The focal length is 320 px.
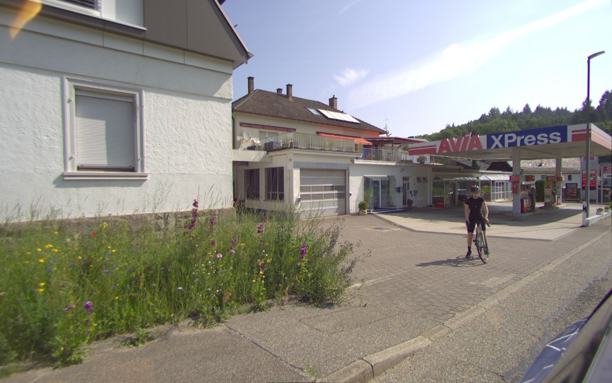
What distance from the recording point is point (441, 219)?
17.9 meters

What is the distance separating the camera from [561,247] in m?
8.55

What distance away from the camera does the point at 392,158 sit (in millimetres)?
28031

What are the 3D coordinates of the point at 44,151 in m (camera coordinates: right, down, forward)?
(-4.55, -0.63, 5.60)

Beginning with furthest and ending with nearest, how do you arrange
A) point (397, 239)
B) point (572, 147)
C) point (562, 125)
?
point (572, 147) > point (562, 125) > point (397, 239)

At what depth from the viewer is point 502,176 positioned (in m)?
38.2

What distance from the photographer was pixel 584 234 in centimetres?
1125

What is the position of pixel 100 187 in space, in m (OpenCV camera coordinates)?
(-3.88, -0.01, 6.10)

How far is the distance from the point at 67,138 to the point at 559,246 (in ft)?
39.3

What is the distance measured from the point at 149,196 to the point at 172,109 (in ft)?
6.21

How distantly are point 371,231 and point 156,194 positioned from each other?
9.37m

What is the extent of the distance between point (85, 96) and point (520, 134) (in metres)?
22.4

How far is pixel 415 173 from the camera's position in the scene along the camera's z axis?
89.1 ft

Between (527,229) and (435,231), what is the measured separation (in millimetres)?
3714

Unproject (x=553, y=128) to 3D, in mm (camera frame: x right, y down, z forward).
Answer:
(14650, -3300, 18424)

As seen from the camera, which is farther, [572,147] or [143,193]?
[572,147]

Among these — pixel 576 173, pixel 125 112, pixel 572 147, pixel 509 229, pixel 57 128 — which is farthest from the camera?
pixel 576 173

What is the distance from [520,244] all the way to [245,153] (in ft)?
46.7

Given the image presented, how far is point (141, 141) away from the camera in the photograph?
21.5 feet

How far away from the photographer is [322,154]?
19981mm

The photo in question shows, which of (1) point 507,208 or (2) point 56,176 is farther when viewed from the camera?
(1) point 507,208

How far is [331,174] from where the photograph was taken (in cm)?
2097

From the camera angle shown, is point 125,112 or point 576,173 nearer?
point 125,112
